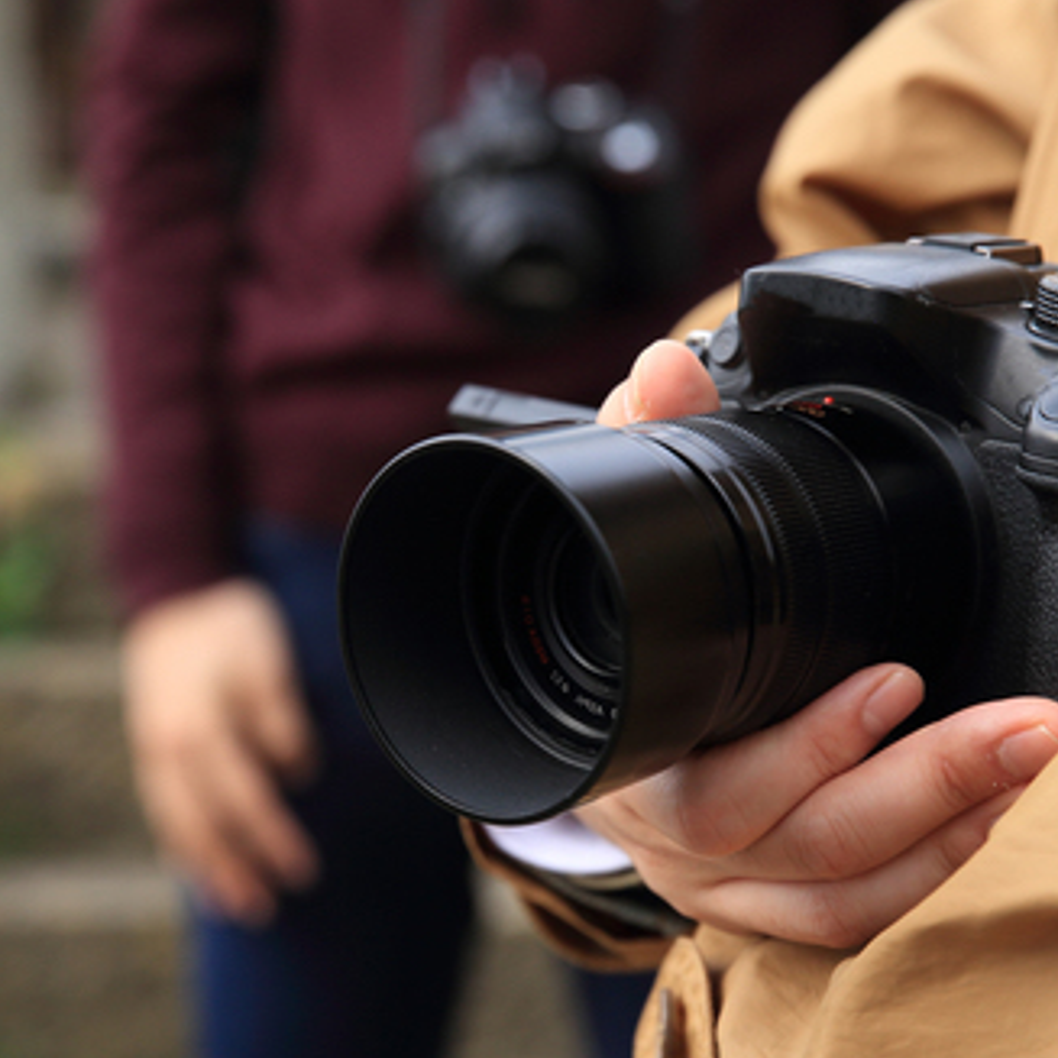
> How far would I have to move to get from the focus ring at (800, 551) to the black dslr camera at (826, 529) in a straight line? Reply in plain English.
Around 11 mm.
